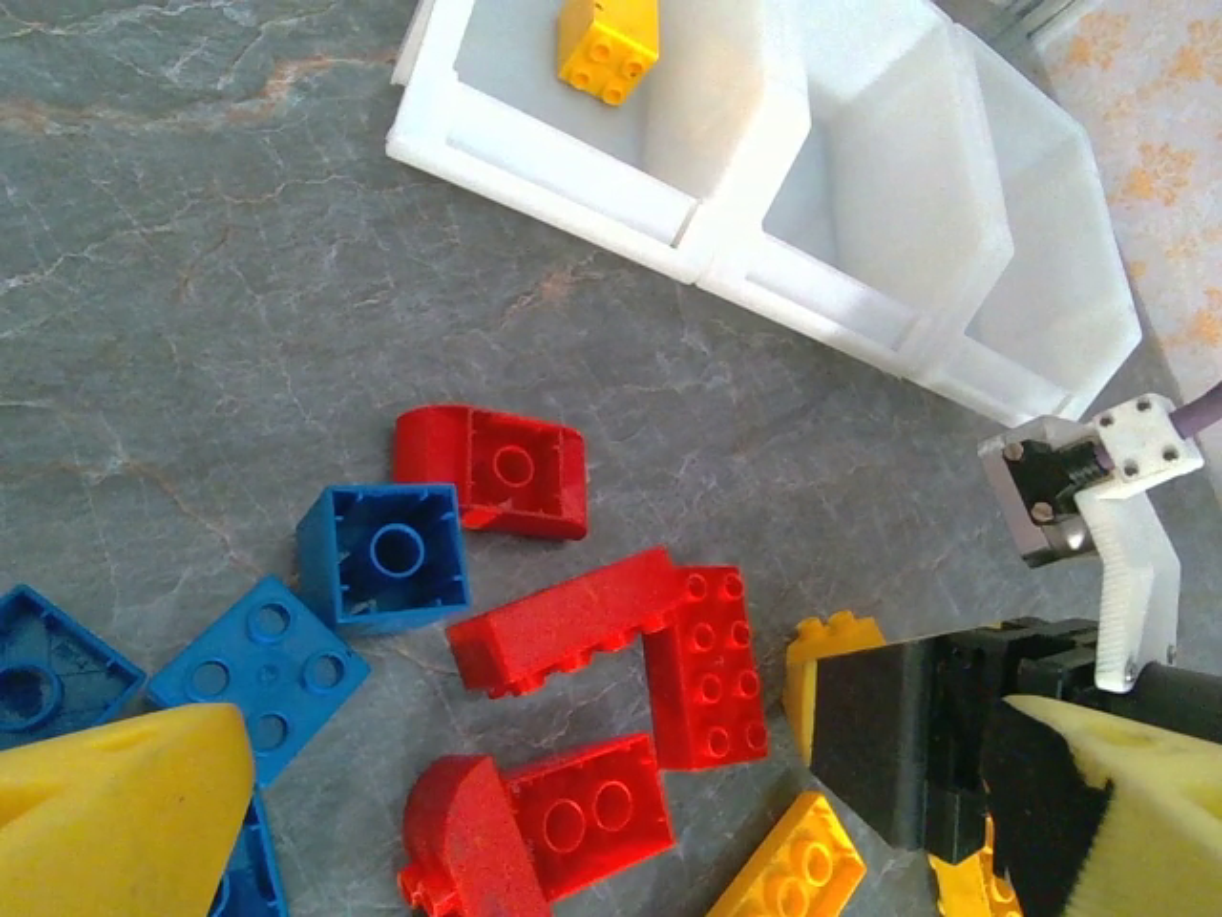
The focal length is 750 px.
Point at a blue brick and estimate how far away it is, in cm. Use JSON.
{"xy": [270, 660], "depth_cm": 15.9}
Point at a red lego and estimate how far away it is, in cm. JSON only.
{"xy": [516, 469], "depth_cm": 22.9}
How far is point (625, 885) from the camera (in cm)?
22.4
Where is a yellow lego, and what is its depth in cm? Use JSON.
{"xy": [608, 37], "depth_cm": 29.9}
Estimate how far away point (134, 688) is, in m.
0.157
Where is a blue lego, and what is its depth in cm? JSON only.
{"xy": [65, 682], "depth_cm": 15.7}
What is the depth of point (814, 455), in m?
0.333
